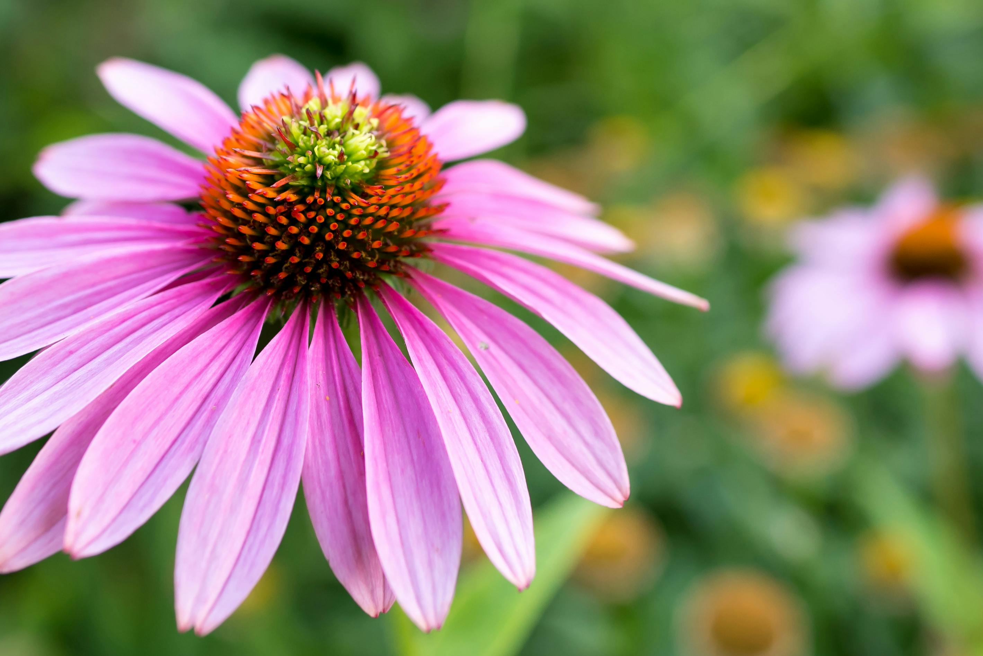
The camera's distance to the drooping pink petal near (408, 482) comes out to 128 mm.
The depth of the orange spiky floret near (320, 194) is 150 mm.
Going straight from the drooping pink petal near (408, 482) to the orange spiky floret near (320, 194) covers 45 mm.
